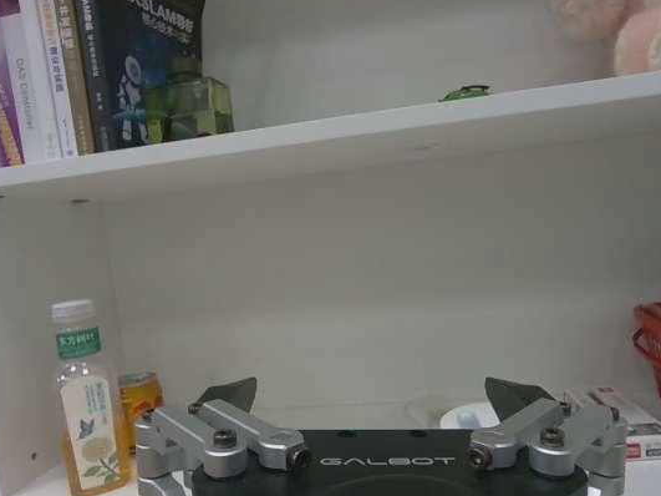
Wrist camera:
> How far away from the viewer does the small can at <140, 399> sit?
A: 858 mm
B: 587 mm
B
> Can you tell how far the spot at <335, 69> is from the camera?
A: 2003 mm
B: 660 mm
C: 1384 mm
D: 956 mm
B
> What's the depth of the spot at <565, 287> in this frame?
A: 360 mm
B: 618 mm
C: 1059 mm
D: 210 mm
B
> Please compare the spot at <123, 455> and the spot at <235, 300> and say which is nearer to the camera.
A: the spot at <235, 300>
B: the spot at <123, 455>
B
> At what distance from the camera does the spot at <410, 418> appear?
A: 606 mm
B: 333 mm
C: 183 mm
A
